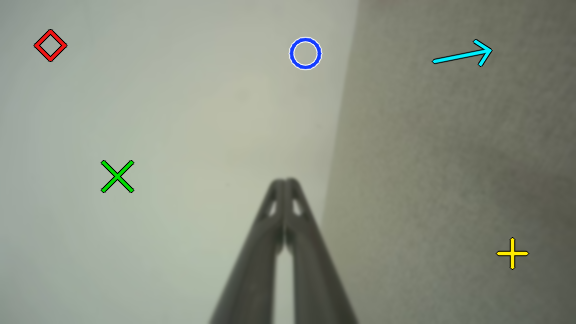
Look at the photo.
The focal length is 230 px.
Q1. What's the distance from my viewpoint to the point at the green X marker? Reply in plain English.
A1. Roughly 59.3 centimetres from the viewpoint.

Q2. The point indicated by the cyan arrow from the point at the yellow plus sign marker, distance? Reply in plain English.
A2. 12.7 centimetres or so.

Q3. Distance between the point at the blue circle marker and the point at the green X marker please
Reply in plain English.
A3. That's roughly 54.7 centimetres.

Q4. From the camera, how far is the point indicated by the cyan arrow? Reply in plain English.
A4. The point indicated by the cyan arrow sits about 14.6 centimetres away.

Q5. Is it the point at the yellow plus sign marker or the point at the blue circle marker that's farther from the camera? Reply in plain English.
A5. The point at the blue circle marker, by depth.

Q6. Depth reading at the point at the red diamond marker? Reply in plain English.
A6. I'd estimate 45.7 centimetres.

